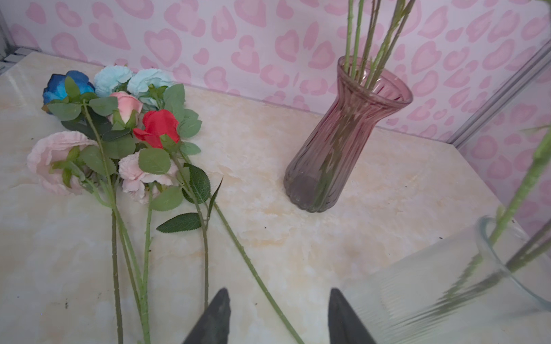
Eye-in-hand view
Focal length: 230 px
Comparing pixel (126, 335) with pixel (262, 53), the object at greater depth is pixel (262, 53).
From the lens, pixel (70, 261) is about 253 millimeters away.
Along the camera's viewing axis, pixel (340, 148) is 308 millimeters out.
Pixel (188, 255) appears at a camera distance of 294 millimeters.
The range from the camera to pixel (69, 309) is 228 millimeters.
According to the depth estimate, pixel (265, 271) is 309 millimeters from the camera.
